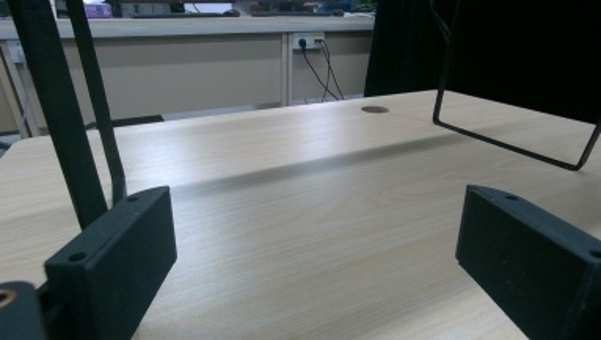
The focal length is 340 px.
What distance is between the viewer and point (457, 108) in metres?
0.63

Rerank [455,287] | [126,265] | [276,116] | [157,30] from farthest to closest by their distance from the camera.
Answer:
[157,30]
[276,116]
[455,287]
[126,265]

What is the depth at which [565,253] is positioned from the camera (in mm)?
66

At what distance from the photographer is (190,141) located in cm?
43.4

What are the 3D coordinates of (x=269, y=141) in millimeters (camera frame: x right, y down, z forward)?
(-41, -37, 443)

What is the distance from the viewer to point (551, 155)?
1.399ft

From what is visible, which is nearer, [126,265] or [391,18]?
[126,265]

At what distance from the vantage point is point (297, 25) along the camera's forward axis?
160.2 cm

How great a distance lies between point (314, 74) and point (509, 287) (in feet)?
5.76

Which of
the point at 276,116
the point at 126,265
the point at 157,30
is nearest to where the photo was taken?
the point at 126,265

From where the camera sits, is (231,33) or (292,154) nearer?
(292,154)

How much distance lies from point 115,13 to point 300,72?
0.98 meters

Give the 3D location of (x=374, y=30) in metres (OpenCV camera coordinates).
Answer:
(0.319, -0.607, 1.499)

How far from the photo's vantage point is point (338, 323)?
0.18 meters

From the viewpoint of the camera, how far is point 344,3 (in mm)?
1998

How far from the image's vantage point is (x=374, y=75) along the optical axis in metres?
1.56

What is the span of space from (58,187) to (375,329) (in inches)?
12.13

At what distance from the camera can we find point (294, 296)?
0.20 m

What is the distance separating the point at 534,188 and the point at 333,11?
6.008ft

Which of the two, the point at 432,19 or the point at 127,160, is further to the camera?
the point at 432,19

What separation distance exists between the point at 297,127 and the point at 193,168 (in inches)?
7.49

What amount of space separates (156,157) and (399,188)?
268 mm

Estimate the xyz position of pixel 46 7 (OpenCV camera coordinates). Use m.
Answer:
(-0.084, -0.054, 0.109)
